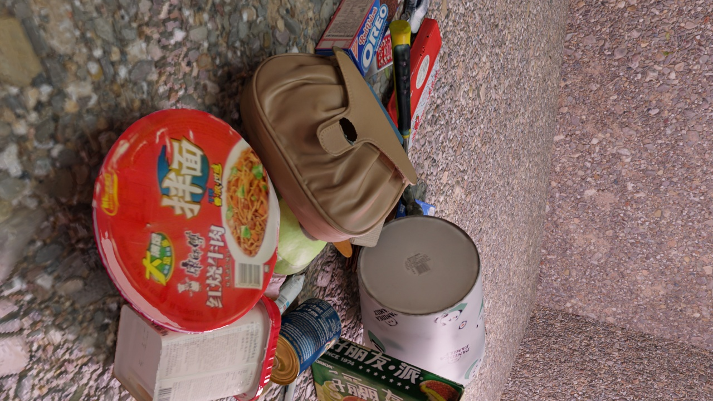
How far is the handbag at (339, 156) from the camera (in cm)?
54.1
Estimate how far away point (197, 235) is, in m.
0.422
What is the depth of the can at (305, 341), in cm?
69.6
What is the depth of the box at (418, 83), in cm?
93.8
